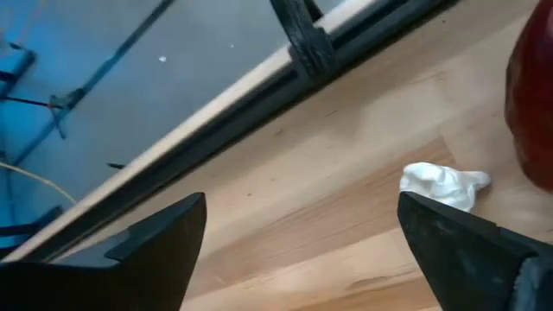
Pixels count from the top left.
- What's the camera's distance to the surface at (314, 280)?
- 18.4cm
- Could you figure out which of the surface at (479, 257) and the surface at (382, 163) is farther away?
- The surface at (382, 163)
- Tell me the distance between the surface at (479, 257) and the surface at (314, 280).
- 13.0cm
- Length of the straight line joining the surface at (330, 137) and the surface at (382, 163)?
- 3.6cm
- What's the spatial distance between the surface at (511, 140) and the surface at (242, 250)?
- 17.9cm
- The surface at (242, 250) is further than the surface at (455, 57) by how much?
- 6.1cm
